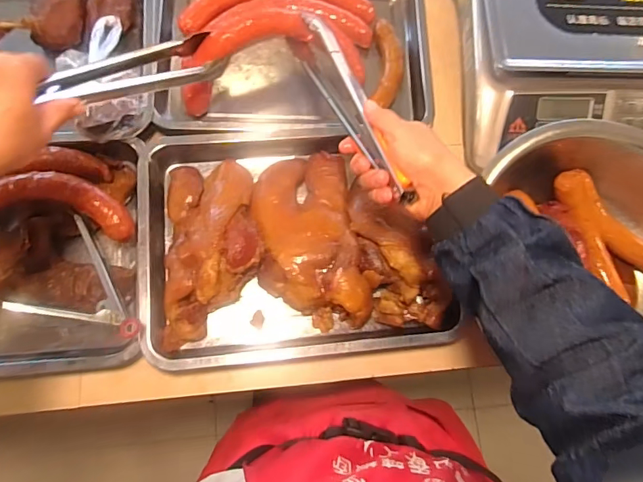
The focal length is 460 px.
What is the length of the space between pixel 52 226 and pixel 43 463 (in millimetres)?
1055

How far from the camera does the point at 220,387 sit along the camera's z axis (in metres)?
0.531

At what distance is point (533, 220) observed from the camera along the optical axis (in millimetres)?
373

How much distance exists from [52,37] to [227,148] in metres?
0.272

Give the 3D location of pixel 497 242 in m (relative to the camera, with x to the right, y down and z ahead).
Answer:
(0.140, 0.001, 0.365)

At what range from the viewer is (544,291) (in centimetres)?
35.7

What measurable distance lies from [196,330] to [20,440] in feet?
3.563

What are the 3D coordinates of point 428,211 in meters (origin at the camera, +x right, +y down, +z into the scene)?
(0.097, -0.027, 0.419)

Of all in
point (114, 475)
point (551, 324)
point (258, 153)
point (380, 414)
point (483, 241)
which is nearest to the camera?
point (551, 324)

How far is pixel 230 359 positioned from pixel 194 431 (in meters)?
1.107

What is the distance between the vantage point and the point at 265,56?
65.9 centimetres

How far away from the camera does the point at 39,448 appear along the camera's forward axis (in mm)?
1275

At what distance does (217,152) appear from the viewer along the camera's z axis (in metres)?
0.626

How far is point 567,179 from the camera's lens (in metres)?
0.569

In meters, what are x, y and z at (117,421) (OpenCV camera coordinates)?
(-0.636, 0.564, 1.421)

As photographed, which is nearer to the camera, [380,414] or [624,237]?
[380,414]

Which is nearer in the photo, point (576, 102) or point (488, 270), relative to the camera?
point (488, 270)

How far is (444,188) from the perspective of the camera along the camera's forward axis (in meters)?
0.403

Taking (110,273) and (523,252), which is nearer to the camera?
(523,252)

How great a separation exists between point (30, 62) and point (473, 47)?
0.510 meters

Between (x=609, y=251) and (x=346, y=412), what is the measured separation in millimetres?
403

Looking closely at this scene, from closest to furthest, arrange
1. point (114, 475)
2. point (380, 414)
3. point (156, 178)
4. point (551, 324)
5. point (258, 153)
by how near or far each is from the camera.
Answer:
point (551, 324), point (380, 414), point (156, 178), point (258, 153), point (114, 475)

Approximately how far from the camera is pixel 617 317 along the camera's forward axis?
13.40 inches
